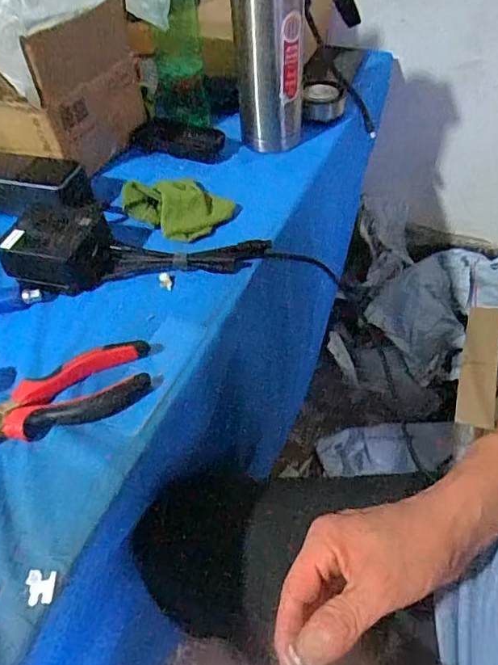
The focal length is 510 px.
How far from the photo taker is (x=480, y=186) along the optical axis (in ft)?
2.936

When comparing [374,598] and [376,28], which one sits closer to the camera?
[374,598]

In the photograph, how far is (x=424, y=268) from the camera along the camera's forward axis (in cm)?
98.8

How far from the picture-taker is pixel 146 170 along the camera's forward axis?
0.614 m

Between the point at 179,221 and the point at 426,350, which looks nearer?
the point at 179,221

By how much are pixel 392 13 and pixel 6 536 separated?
2.835 feet

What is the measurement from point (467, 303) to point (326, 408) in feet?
1.173

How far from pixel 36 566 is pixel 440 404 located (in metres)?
0.853

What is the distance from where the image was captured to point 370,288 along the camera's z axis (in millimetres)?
1003

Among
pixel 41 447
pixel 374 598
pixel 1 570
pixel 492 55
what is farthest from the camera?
pixel 492 55

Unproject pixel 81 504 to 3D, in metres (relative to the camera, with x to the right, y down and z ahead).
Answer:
(-0.113, 0.116, 0.353)

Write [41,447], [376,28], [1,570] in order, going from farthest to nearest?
[376,28], [41,447], [1,570]

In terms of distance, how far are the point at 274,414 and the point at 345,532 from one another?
330 millimetres

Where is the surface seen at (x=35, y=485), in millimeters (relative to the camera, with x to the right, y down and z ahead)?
(-147, 106, 365)

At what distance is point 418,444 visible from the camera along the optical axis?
0.980 m

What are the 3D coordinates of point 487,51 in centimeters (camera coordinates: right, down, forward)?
(36.4, -42.9, 74.2)

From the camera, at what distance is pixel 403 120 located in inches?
32.50

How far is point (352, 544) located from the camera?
0.992 ft

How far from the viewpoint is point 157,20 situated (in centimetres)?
54.8

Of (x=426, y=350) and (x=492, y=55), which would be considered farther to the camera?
(x=426, y=350)

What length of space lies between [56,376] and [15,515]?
102 millimetres

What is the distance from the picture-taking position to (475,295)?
99.4cm

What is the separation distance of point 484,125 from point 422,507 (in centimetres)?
73.5
